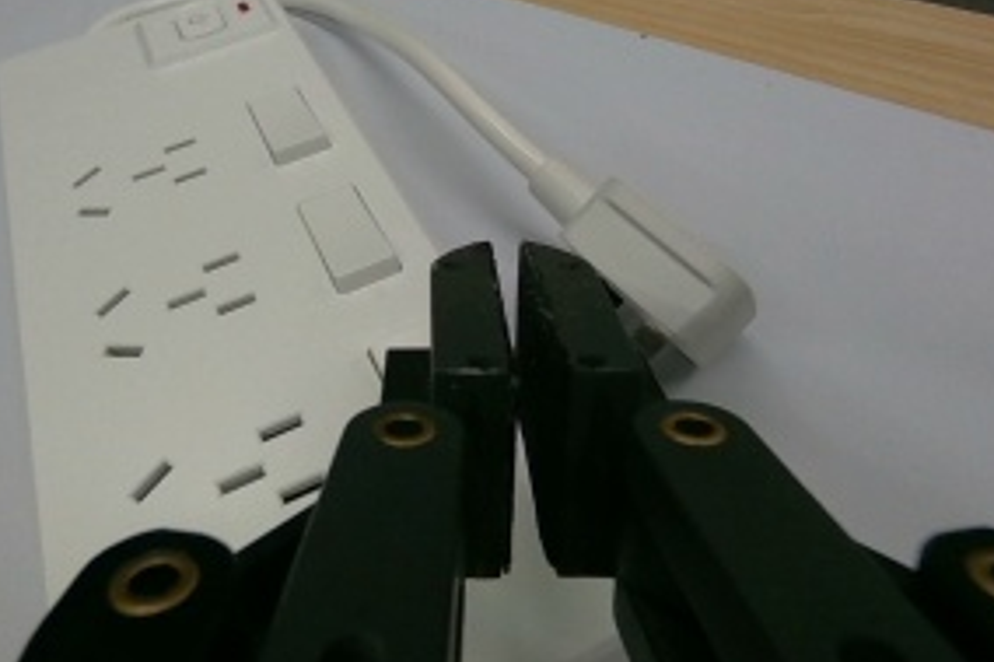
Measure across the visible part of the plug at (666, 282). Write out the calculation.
Physical span ≈ 5.2 cm
Edge pixels: (559, 163), (725, 348)
Span in the image = √((725 − 559)² + (348 − 163)²) = 249 px
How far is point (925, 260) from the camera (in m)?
0.176
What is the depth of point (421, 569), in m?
0.053
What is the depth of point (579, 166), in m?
0.208
